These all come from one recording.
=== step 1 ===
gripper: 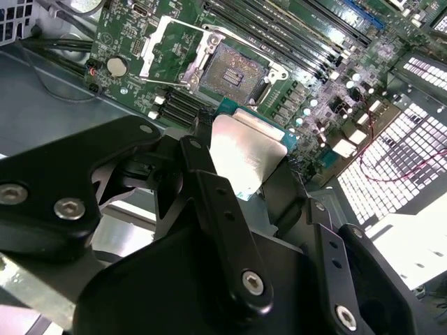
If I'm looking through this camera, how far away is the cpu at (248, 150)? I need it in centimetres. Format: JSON {"value_cm": 14.7}
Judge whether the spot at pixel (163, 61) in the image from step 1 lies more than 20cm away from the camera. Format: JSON {"value": true}
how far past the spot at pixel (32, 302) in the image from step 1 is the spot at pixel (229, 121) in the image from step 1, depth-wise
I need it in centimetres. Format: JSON {"value_cm": 7.9}
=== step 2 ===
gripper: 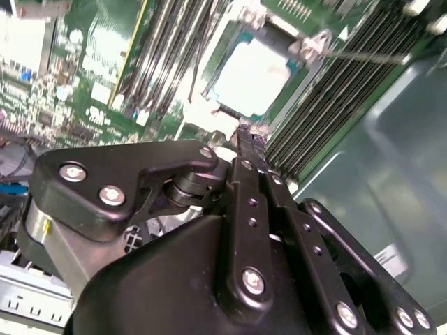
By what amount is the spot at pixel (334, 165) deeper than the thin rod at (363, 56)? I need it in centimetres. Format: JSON {"value_cm": 3.6}
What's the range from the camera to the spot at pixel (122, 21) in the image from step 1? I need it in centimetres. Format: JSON {"value_cm": 27.1}
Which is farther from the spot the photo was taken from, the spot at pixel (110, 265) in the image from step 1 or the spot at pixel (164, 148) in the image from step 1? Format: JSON {"value": "spot at pixel (164, 148) in the image from step 1"}
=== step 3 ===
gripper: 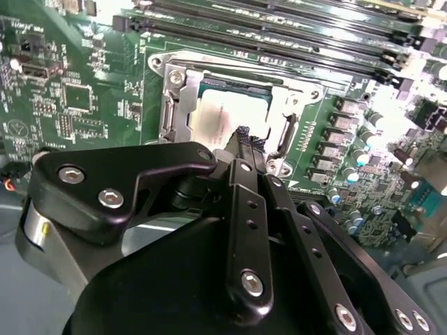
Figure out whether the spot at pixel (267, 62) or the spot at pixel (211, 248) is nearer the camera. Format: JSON {"value": "spot at pixel (211, 248)"}
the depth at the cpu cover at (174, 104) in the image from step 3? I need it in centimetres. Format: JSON {"value_cm": 16.2}
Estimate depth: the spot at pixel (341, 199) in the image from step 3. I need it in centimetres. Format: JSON {"value_cm": 20.9}
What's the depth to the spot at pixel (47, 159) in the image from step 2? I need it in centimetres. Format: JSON {"value_cm": 7.0}
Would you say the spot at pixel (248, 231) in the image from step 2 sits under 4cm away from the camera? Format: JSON {"value": false}
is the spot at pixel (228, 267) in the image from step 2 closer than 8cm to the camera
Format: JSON {"value": true}
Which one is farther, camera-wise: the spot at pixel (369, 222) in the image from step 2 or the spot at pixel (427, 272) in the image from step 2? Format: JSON {"value": "spot at pixel (369, 222) in the image from step 2"}
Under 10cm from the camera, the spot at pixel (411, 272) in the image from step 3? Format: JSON {"value": false}
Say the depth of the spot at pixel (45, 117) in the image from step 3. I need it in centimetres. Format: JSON {"value_cm": 17.2}
